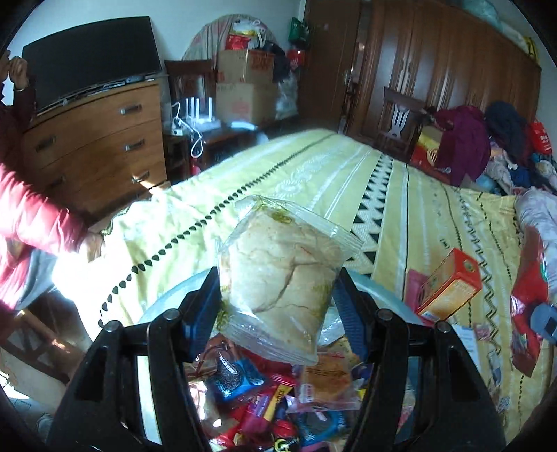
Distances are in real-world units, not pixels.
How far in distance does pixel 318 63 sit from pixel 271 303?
260.4 cm

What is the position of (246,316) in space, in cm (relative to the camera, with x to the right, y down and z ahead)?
(-1.2, 4.1, 8.4)

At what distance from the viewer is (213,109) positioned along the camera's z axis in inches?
48.95

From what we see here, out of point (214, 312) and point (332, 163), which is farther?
point (332, 163)

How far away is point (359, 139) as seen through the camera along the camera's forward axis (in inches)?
70.29

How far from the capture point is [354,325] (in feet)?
0.242

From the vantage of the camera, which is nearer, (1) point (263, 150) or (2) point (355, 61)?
(1) point (263, 150)

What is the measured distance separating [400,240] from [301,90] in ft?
7.657

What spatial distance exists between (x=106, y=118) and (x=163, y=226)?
668 mm

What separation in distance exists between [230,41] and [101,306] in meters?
1.746

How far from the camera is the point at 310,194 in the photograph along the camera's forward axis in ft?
1.921

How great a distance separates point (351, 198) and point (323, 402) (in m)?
0.561

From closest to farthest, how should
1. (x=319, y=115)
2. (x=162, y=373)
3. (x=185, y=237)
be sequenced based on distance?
(x=162, y=373) → (x=185, y=237) → (x=319, y=115)

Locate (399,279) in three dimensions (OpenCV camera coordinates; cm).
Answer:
(27.5, 12.8, 40.2)

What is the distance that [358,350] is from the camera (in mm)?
66

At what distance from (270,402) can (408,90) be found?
2.120 m

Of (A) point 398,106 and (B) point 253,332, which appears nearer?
(B) point 253,332

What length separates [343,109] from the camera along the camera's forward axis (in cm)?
193.6

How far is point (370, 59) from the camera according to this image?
1362mm

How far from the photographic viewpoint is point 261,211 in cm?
11.1

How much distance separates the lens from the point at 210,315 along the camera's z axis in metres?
0.083

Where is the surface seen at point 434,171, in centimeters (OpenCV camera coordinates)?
(116.5, -36.0, 120.9)

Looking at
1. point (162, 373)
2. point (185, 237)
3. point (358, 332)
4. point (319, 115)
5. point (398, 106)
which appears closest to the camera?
point (162, 373)
